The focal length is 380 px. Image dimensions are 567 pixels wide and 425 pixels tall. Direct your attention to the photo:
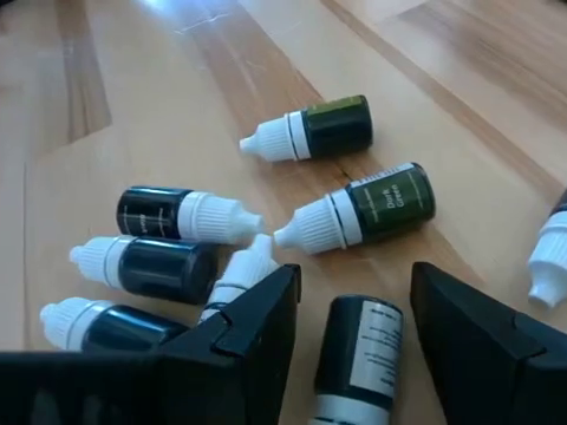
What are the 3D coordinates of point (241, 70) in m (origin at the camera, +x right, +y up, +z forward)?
(-0.019, 0.064, 0.176)

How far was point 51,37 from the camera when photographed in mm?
223

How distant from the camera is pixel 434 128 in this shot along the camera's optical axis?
0.137 metres

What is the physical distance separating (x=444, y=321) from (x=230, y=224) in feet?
0.208

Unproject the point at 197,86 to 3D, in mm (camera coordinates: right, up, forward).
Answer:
(-38, 57, 177)

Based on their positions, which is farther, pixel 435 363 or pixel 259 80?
pixel 259 80

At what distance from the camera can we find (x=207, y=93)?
173 millimetres

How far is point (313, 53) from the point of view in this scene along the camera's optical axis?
17.2cm

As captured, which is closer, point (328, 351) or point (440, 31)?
point (328, 351)

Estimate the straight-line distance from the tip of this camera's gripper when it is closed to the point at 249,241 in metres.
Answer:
0.035

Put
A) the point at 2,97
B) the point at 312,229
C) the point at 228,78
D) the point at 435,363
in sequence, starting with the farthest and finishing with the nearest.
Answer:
the point at 2,97, the point at 228,78, the point at 312,229, the point at 435,363

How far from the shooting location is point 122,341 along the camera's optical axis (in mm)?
99

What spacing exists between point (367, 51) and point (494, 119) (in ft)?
0.209

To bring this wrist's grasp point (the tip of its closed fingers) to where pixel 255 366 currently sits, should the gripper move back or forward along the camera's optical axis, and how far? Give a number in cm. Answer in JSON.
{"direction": "back", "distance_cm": 4.1}

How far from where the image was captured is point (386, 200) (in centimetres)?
10.5

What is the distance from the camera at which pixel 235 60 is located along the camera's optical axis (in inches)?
7.11

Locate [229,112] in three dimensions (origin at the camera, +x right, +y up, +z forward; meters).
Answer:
(-0.022, 0.042, 0.165)

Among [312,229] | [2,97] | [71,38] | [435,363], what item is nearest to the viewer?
[435,363]

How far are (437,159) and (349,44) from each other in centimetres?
7.5

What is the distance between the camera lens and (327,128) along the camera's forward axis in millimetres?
131

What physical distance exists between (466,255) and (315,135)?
0.063 meters

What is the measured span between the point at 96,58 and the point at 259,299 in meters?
0.180

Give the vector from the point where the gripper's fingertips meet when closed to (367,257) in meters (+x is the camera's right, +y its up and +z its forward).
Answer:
(0.004, 0.007, 0.004)

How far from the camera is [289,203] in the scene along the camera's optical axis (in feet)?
0.429

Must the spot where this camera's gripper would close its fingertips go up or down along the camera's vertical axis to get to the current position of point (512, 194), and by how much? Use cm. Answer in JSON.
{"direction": "up", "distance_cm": 2.6}

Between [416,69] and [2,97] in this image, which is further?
[2,97]

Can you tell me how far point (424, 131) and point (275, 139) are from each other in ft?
0.180
